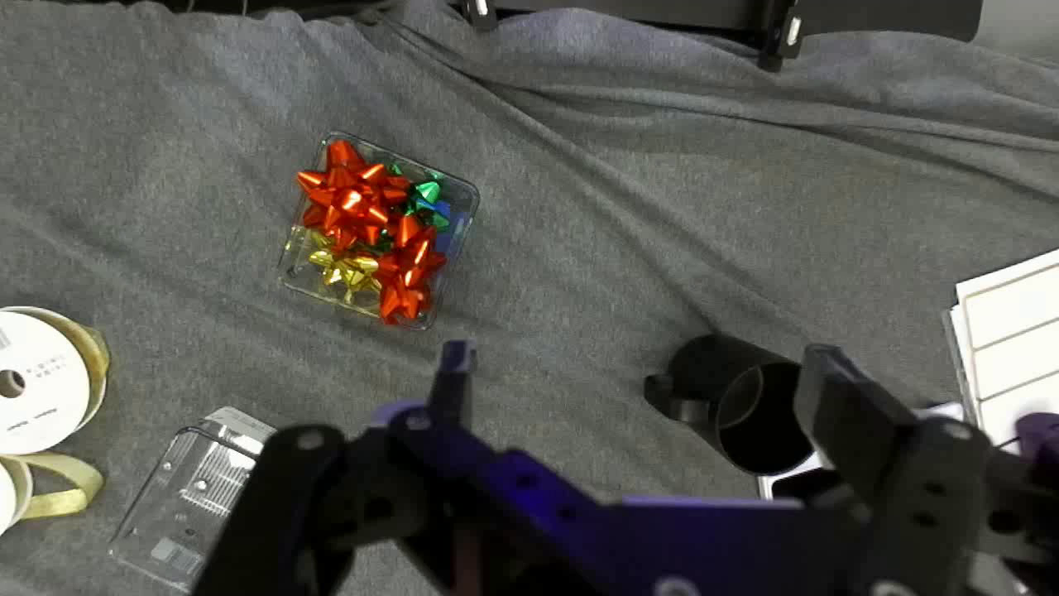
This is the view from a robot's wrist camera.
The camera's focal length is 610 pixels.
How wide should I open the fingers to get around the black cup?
Approximately 7.2 cm.
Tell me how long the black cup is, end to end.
About 11.1 cm.
